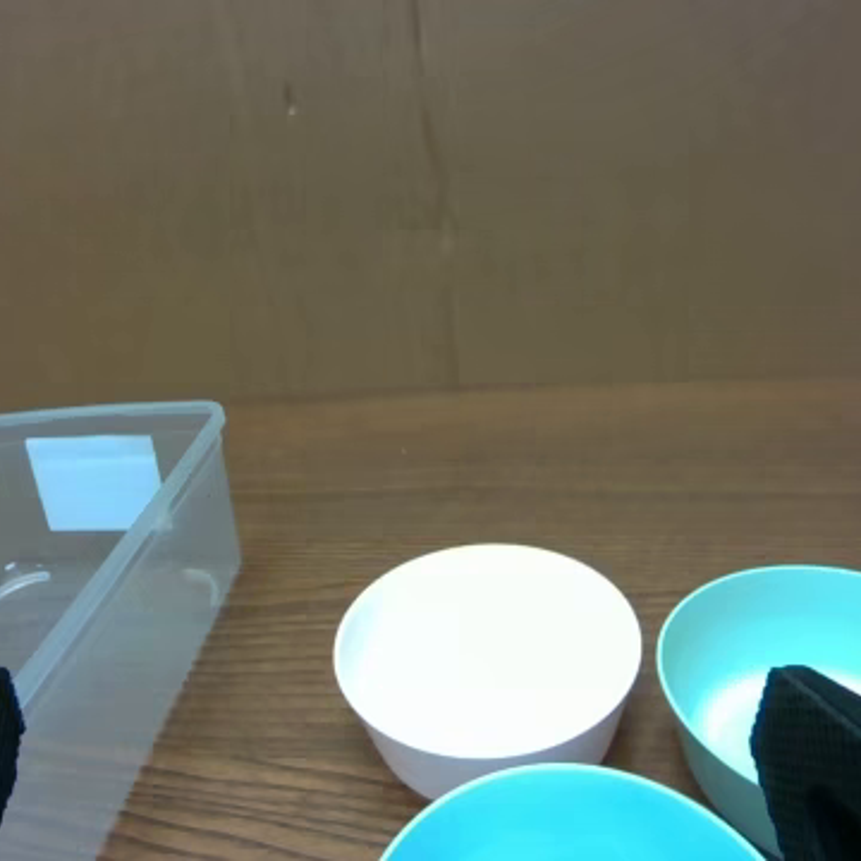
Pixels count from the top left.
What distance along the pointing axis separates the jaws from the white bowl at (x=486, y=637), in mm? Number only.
213
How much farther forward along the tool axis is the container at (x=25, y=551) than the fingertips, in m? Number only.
0.334
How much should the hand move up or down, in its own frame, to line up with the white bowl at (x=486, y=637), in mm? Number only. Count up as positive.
-165
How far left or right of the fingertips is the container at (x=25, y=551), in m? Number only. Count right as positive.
-0.222
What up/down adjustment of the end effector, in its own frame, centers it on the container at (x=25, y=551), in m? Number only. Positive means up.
-0.200
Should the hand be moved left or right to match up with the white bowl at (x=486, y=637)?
right
